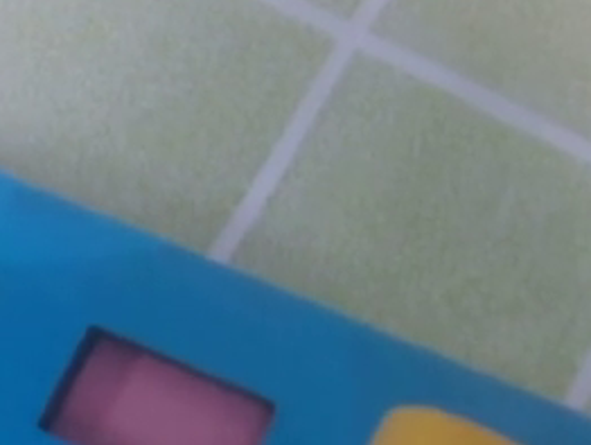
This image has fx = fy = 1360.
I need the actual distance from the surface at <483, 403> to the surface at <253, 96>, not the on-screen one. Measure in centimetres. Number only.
5.1
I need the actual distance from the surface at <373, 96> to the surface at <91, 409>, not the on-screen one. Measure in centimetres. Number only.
5.3
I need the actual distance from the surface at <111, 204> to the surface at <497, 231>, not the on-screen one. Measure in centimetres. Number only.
4.8
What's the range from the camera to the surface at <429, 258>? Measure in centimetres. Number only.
16.4
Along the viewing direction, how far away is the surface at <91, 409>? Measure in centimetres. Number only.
15.9
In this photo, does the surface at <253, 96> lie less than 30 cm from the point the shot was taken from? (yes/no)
yes
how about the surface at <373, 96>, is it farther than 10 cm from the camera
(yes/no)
yes
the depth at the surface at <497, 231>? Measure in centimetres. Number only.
16.5
